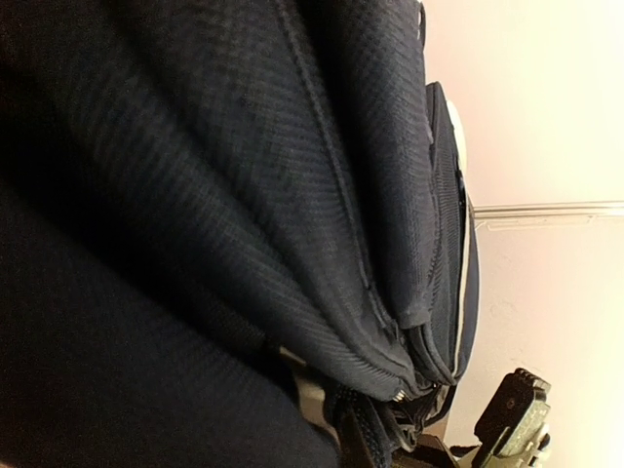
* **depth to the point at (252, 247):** 0.067 metres
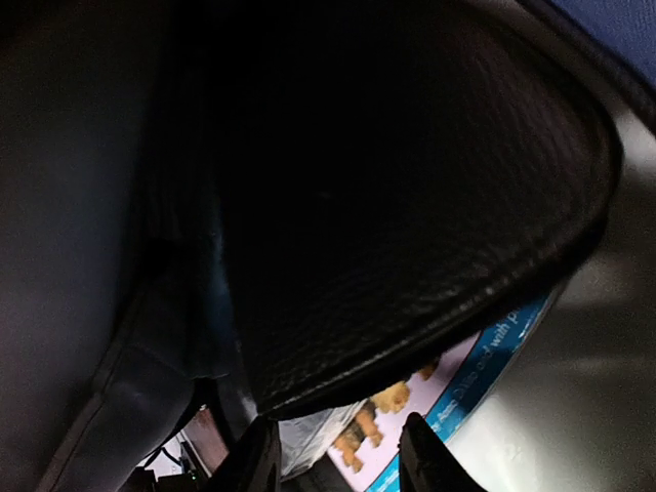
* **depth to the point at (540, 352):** 0.085 metres
